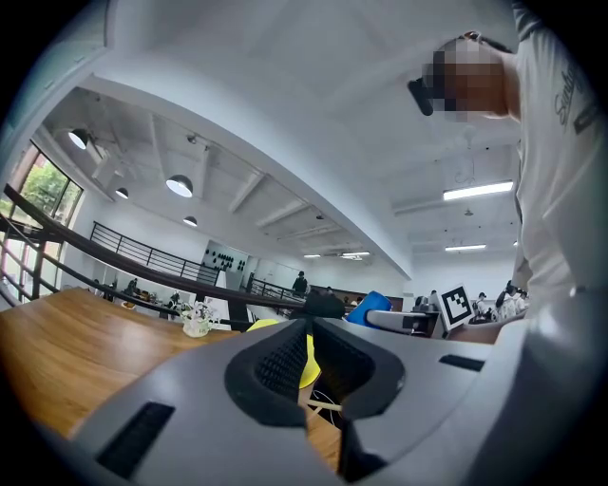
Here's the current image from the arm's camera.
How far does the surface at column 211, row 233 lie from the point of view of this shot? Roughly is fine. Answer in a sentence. Seen from the camera, the surface at column 211, row 233 lies at a depth of 554 cm.
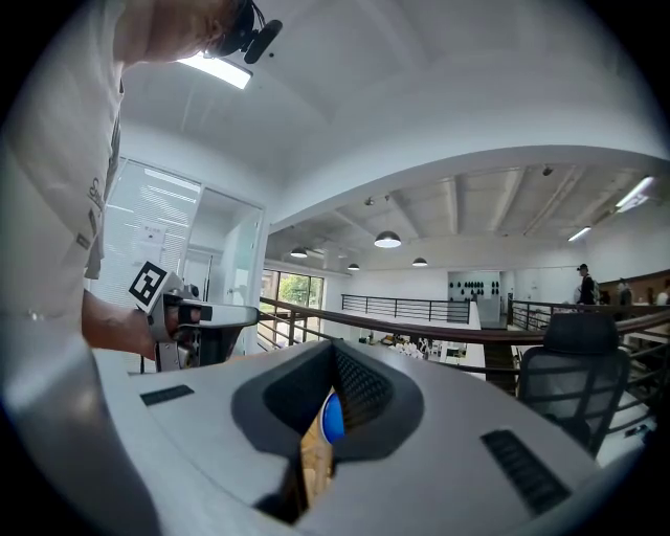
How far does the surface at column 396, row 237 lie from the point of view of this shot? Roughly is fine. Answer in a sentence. Seen from the camera, the surface at column 396, row 237 lies at a depth of 278 cm.
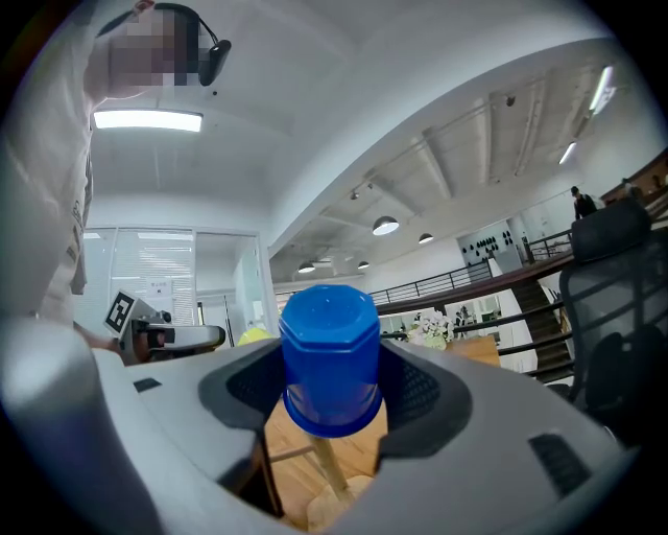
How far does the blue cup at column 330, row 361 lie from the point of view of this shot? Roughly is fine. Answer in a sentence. Seen from the camera, the blue cup at column 330, row 361 lies at a depth of 8 cm.
